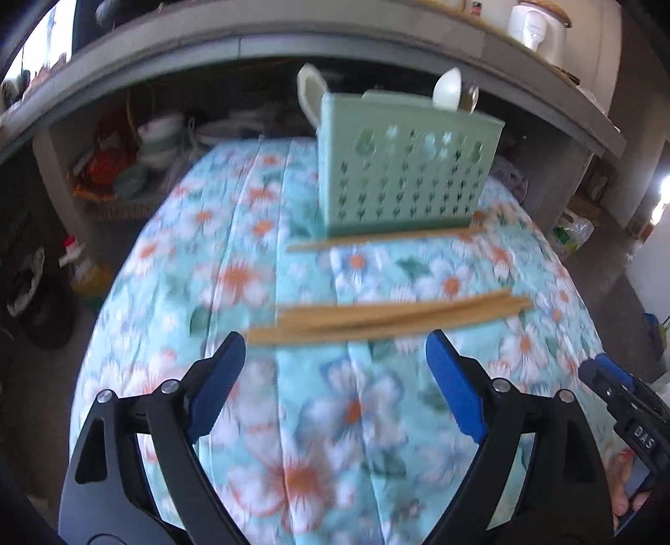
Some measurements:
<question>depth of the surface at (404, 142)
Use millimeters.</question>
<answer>Looks like 192 millimeters.</answer>
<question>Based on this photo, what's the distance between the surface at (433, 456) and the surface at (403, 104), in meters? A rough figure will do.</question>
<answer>About 0.25 meters.</answer>
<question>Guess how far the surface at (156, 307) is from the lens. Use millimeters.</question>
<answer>Around 167 millimeters.</answer>
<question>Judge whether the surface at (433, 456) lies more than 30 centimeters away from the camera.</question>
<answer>no</answer>
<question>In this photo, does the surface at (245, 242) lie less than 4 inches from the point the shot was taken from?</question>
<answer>no</answer>
